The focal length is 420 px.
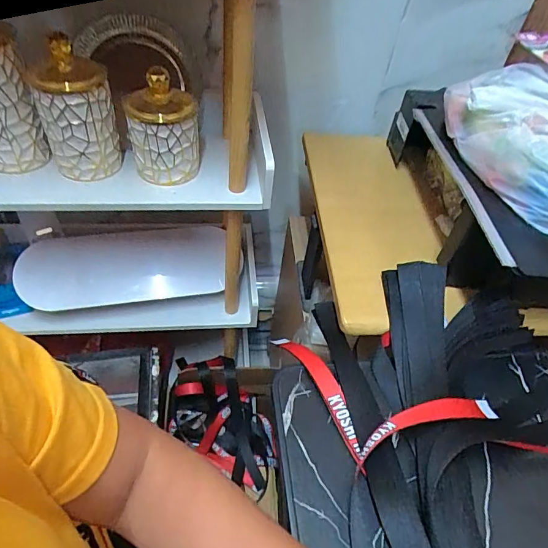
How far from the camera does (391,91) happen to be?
3.177 ft

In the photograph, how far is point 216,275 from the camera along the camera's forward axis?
0.90m

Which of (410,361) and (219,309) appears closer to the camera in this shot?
(410,361)

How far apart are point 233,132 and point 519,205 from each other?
1.639ft

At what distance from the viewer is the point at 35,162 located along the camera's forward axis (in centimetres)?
68.4

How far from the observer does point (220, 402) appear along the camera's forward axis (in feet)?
3.31

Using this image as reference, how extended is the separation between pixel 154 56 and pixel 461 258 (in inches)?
27.86

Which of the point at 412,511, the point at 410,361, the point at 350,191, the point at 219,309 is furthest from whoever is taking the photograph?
the point at 219,309

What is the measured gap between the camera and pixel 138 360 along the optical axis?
0.95m

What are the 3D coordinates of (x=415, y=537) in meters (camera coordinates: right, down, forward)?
(0.129, 0.240, 0.385)

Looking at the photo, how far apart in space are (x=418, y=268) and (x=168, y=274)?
57.8 cm

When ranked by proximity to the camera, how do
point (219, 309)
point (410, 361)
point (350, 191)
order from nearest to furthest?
point (410, 361), point (350, 191), point (219, 309)

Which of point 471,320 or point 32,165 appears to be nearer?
point 471,320

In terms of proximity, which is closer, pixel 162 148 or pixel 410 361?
pixel 410 361

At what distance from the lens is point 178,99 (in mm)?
641

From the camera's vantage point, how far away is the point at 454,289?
0.56 meters

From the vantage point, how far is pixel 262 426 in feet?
3.33

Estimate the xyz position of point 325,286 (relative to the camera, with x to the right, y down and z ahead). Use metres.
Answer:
(0.091, 0.022, 0.748)

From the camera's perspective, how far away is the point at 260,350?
4.368ft

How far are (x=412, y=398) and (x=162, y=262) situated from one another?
621mm

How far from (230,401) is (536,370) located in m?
0.68

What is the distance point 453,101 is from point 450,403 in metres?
0.40

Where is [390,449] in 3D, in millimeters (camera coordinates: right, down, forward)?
(120, 180, 434)
